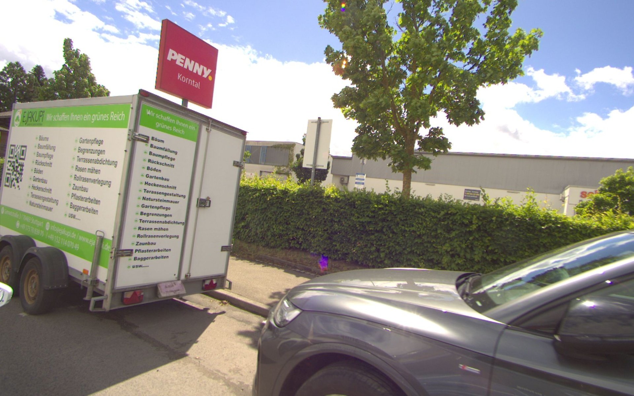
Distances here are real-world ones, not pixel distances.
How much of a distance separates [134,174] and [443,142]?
222 inches

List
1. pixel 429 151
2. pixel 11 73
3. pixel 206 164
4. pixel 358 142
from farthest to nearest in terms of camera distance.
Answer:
pixel 11 73, pixel 358 142, pixel 429 151, pixel 206 164

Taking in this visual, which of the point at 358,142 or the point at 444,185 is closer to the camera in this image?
the point at 358,142

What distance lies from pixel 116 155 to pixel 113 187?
0.31 meters

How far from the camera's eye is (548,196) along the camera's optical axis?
34.0 metres

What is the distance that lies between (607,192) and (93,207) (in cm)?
2346

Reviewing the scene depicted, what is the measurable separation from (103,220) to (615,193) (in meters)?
24.5

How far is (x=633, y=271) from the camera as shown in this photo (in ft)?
4.23

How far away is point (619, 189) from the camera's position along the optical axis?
1839 centimetres

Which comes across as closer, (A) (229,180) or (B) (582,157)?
(A) (229,180)

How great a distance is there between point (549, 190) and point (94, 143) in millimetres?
40396

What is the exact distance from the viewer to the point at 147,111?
318 centimetres

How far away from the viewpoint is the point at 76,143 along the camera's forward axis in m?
3.58

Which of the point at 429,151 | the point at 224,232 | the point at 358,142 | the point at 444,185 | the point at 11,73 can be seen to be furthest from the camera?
the point at 11,73

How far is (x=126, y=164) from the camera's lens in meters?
3.02

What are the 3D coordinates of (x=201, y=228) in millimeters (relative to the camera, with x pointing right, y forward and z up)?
(-1395, 3886, -253)

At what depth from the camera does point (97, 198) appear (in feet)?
10.7

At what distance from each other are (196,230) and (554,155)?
130ft

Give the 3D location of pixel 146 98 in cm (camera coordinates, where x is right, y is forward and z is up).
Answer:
(-166, 313, 101)

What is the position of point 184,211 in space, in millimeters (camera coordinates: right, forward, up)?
(-1507, 3668, -49)

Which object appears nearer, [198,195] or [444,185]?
[198,195]

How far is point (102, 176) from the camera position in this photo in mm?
3244

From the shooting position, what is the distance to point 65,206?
3577 mm
